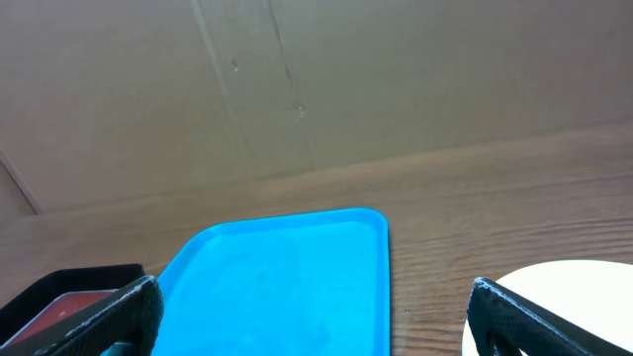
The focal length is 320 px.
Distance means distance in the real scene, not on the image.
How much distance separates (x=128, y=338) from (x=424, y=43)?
1.830ft

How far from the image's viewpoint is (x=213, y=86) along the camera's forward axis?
24.69 inches

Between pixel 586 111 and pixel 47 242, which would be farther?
pixel 47 242

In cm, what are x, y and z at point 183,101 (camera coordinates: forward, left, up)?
(65.4, 26.6, 15.4)

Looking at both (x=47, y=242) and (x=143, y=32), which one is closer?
(x=143, y=32)

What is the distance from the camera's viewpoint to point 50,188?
84.1 centimetres

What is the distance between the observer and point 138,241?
1.877ft

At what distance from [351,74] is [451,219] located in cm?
30.4

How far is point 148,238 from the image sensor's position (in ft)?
1.87

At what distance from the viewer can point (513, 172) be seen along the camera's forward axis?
1.481ft

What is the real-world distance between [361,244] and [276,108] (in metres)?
0.34

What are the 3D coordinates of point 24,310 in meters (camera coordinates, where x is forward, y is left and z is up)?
(0.427, 0.388, -0.179)

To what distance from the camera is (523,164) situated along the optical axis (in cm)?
46.3

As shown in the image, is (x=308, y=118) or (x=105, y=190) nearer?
(x=308, y=118)

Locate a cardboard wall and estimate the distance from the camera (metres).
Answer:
(316, 80), 0.582 metres

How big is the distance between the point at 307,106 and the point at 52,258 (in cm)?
55.9

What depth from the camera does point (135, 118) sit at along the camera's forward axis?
2.280 feet

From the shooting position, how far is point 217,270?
1.411 ft
